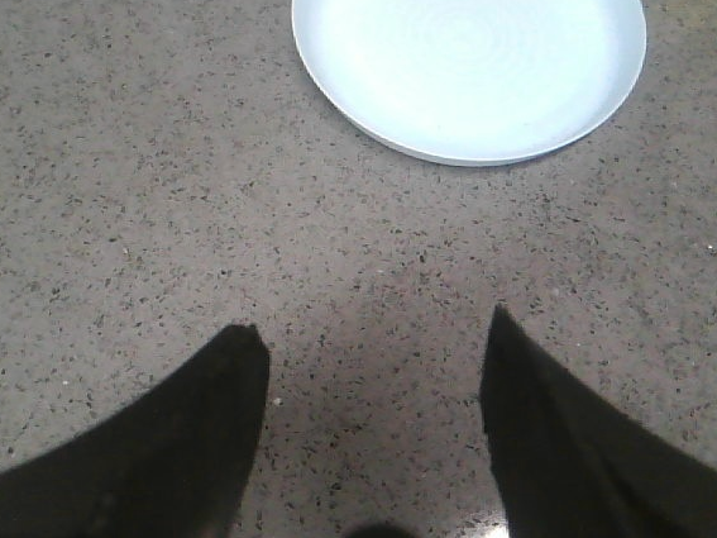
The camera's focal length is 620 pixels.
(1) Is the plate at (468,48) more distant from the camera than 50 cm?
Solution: no
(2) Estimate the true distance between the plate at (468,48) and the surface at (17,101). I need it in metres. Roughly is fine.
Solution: That's roughly 0.23 m.
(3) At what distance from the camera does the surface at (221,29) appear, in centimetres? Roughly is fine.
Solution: Depth: 34 cm.
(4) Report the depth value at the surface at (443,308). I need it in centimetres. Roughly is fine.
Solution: I'd estimate 28 cm.
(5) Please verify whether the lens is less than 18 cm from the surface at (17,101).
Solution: no
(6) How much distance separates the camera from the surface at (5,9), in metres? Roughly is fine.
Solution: 0.34 m or so.
